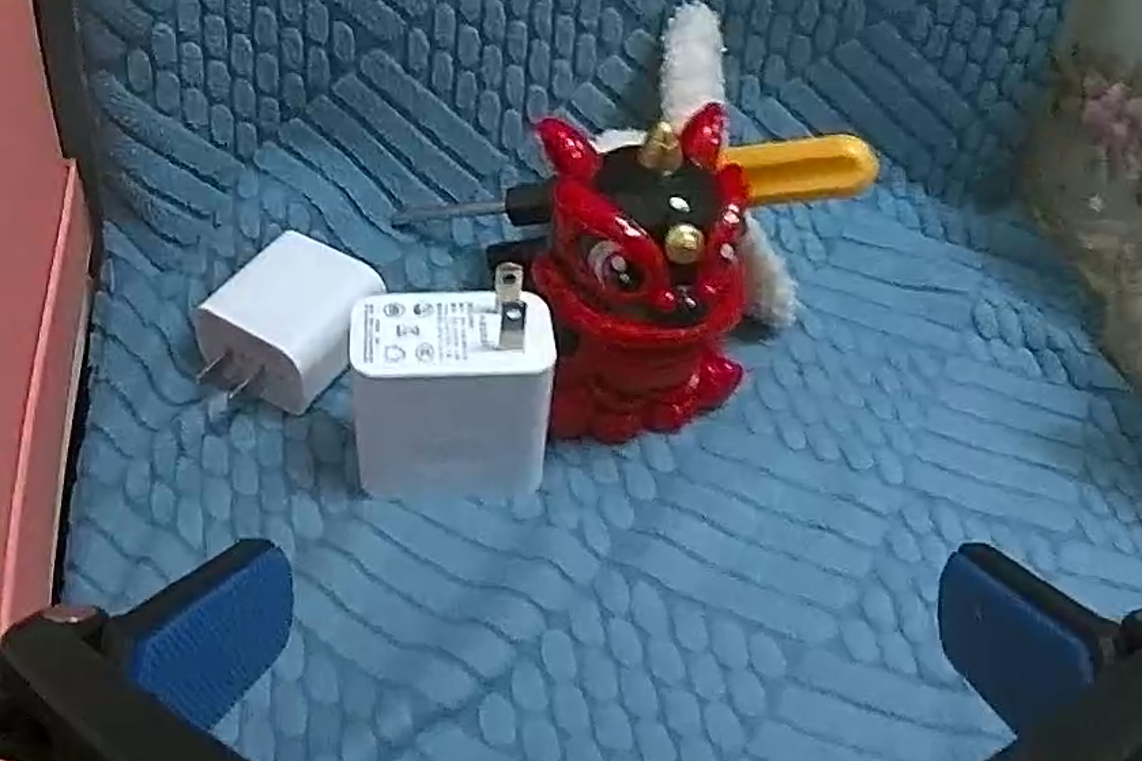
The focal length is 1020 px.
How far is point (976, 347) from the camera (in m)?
0.36
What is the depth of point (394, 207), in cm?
35.5
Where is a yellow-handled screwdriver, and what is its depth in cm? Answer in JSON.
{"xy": [798, 170], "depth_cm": 28.9}
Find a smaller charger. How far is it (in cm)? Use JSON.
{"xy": [451, 373], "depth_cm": 25.8}
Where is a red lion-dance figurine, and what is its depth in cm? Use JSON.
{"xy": [639, 268], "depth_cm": 26.4}
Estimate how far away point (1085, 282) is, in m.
0.39
